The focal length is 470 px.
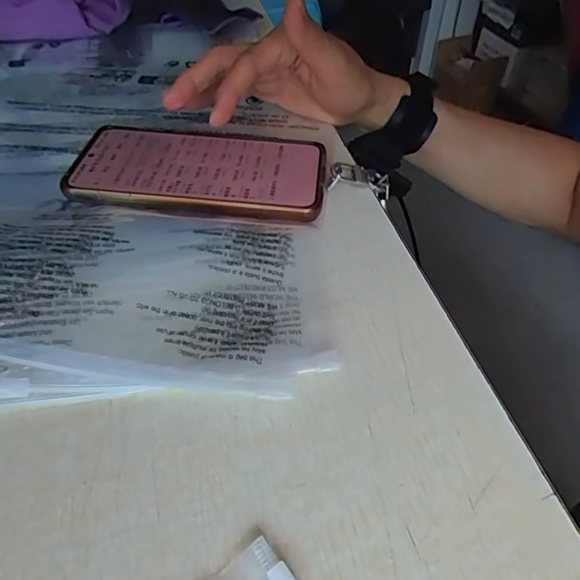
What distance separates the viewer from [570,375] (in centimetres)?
103.7

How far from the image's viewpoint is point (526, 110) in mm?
1665

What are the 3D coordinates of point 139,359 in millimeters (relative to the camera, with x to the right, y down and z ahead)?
(-68, 31, 211)

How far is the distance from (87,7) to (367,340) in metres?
0.442

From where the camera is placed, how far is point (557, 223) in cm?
40.1

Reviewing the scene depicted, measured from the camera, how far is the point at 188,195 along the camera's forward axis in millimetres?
284

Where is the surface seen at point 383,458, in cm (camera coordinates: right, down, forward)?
(3.8, 6.9, 19.1)

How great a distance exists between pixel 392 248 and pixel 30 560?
0.731ft

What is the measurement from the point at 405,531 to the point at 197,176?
0.228 meters

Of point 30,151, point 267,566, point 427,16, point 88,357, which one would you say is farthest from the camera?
point 427,16

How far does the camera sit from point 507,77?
67.19 inches

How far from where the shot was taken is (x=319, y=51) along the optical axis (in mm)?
292

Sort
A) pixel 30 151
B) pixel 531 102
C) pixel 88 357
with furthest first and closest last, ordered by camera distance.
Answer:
pixel 531 102, pixel 30 151, pixel 88 357

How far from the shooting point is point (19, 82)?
411 millimetres

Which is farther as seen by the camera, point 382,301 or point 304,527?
point 382,301

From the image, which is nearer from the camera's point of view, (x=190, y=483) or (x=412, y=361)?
(x=190, y=483)

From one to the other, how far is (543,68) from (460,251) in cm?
107.4

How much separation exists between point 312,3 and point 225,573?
1886mm

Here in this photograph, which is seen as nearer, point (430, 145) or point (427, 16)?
point (430, 145)

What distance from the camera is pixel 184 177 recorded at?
0.296 meters

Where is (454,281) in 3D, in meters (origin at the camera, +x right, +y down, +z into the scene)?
(0.365, -0.019, 1.038)

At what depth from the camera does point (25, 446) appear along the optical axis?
0.196 m
